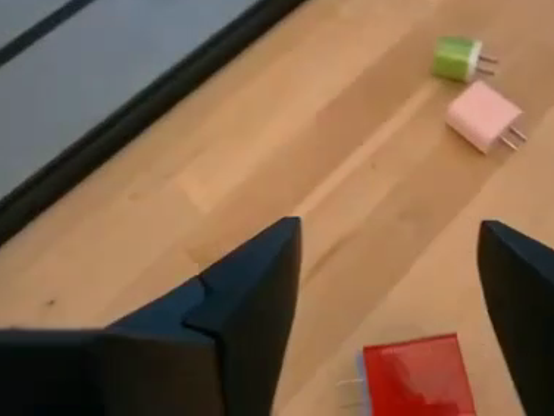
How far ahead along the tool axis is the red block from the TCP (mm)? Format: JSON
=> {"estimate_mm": 110}
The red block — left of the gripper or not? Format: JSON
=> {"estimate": false}
